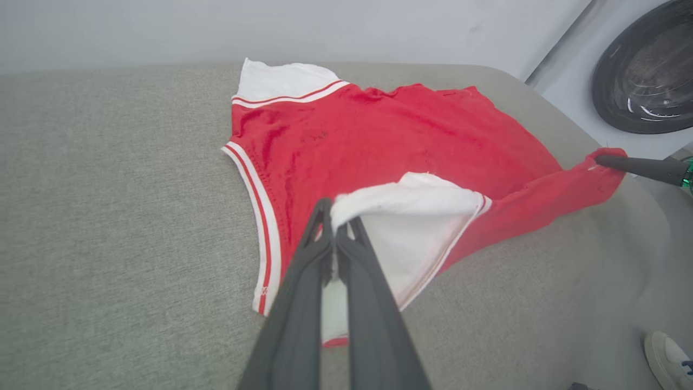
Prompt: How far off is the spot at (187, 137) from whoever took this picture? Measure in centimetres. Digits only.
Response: 26.1

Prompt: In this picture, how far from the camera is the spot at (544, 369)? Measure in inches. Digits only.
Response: 8.8

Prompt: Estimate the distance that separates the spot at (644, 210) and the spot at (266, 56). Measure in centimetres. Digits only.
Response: 76.0

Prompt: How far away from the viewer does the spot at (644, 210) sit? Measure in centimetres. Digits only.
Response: 42.4

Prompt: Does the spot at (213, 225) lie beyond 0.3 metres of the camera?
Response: no

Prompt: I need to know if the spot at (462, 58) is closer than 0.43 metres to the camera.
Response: no

